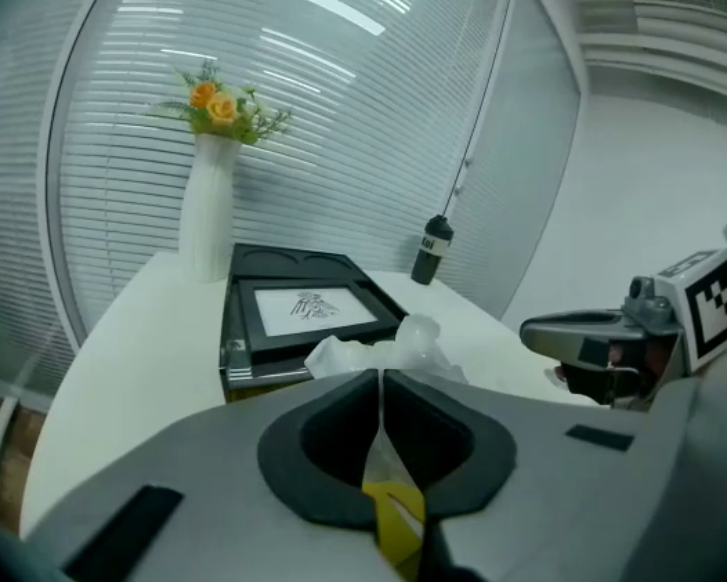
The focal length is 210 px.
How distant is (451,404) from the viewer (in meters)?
0.067

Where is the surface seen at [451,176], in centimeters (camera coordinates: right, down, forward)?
(28.2, -36.8, 57.5)

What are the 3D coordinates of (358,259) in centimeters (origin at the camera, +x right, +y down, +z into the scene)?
(-1.4, -8.9, 58.2)

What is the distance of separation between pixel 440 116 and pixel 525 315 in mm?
1392

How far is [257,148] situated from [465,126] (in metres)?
0.613

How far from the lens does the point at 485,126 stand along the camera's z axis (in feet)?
1.707

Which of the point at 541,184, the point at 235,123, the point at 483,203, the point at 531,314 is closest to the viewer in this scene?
the point at 235,123

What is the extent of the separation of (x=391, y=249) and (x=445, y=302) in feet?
0.734

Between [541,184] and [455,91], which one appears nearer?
[455,91]

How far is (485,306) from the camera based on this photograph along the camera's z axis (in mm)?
1128

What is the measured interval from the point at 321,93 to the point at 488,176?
0.651m

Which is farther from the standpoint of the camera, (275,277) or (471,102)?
(471,102)

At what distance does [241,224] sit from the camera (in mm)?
406

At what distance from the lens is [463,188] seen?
604mm

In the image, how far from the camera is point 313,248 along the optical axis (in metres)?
0.508

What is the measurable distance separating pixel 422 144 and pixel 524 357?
1.963 feet

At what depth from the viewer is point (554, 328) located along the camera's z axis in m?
0.129

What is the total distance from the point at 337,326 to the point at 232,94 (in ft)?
1.181

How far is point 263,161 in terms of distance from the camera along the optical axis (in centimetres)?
35.9

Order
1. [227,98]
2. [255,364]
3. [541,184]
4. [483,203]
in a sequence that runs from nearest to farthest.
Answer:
1. [255,364]
2. [227,98]
3. [483,203]
4. [541,184]

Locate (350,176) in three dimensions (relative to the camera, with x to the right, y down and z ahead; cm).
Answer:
(-3.5, -27.4, 45.4)

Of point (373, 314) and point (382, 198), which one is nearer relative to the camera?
point (373, 314)

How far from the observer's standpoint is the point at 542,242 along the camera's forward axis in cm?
111.7
